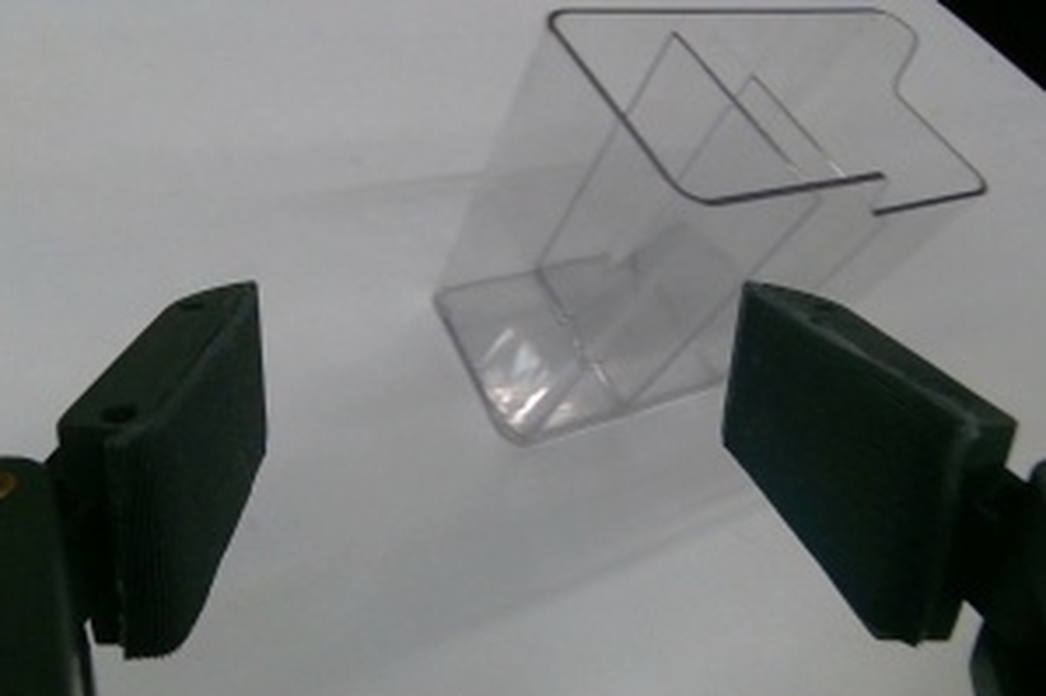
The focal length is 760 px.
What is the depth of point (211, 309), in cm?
9.5
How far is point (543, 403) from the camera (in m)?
0.20
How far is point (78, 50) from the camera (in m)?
0.27
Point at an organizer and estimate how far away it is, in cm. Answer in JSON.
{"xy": [718, 159], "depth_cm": 18.5}
